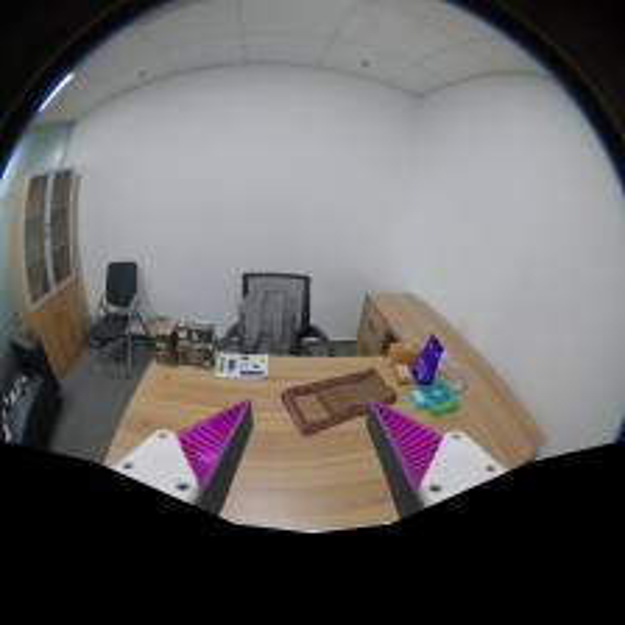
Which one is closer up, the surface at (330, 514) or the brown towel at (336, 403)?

surface at (330, 514)

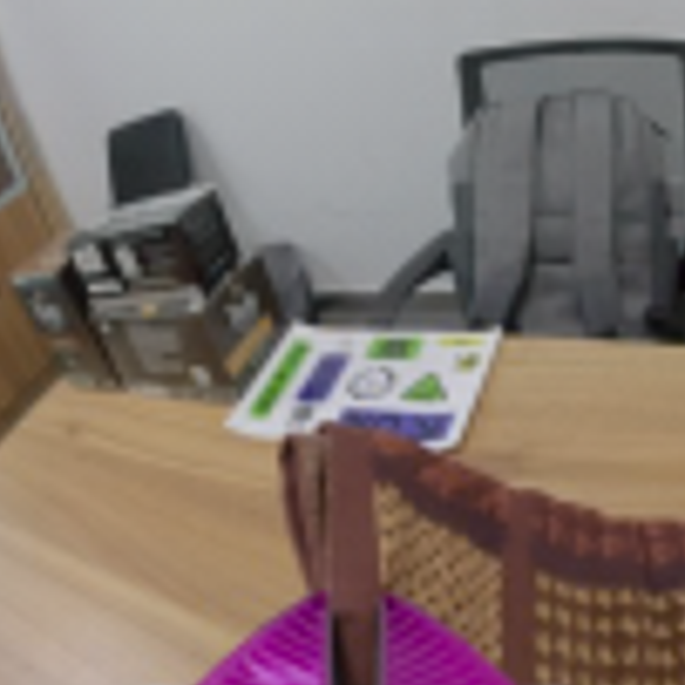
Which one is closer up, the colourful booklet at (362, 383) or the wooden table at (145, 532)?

wooden table

